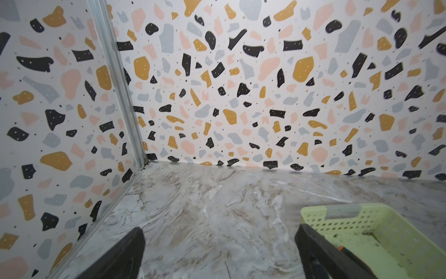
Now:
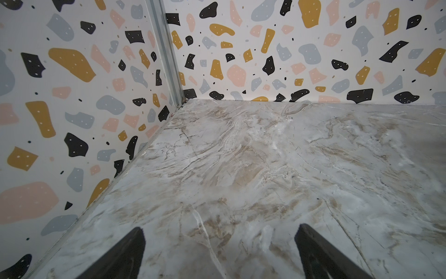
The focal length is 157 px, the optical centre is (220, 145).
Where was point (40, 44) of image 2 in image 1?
[35, 156]
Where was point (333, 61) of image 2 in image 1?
[250, 143]
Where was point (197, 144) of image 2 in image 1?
[149, 209]
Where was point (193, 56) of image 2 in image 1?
[154, 132]
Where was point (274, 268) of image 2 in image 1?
out of view
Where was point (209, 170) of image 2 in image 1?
[155, 233]
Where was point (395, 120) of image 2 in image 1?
[283, 187]
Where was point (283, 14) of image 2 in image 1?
[214, 116]
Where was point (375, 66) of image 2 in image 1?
[275, 148]
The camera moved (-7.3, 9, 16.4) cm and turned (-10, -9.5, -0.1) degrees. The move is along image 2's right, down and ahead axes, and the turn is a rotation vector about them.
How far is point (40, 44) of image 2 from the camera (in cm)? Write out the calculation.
Same point in image 1: (35, 156)
Lens distortion: small, but non-square pixels can throw off triangulation
Depth ≈ 22.0 cm
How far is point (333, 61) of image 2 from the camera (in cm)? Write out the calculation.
Same point in image 1: (250, 143)
Lens distortion: small
Without the rotation = (250, 143) rotated by (10, 9.5, 0.1) degrees = (279, 114)
Parallax in x = 279 - 333 = -54 px
Pixels from centre = 279 - 220 = 59 px
Depth = (focal length · move right - pixels from centre · move ahead) / parallax = (157 · (-7.3) - 59 · 16.4) / (-54) = (-1146.1 - 967.6) / (-54) = -2113.7 / (-54) = 39.1 cm
